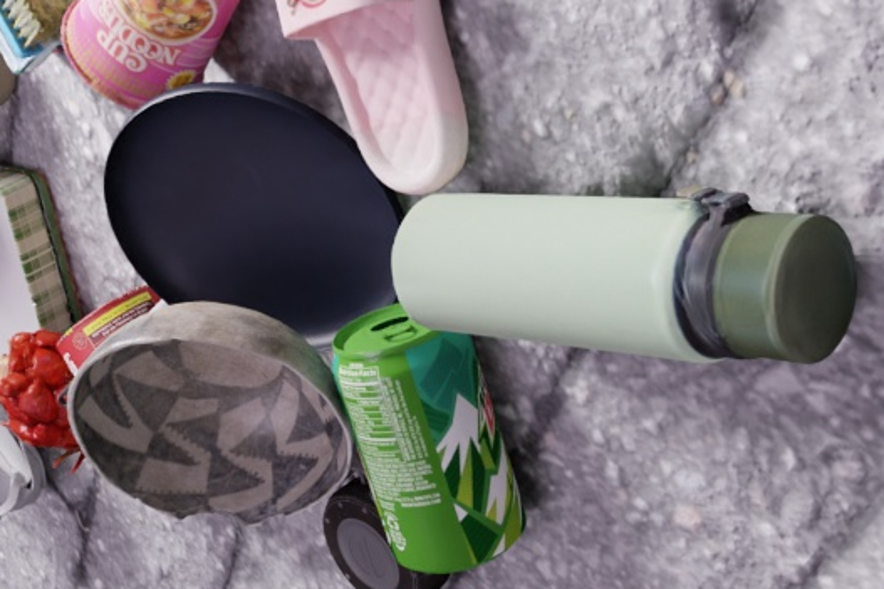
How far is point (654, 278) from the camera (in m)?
0.707
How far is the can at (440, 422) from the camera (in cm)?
90.5
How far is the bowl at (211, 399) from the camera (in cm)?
96.9
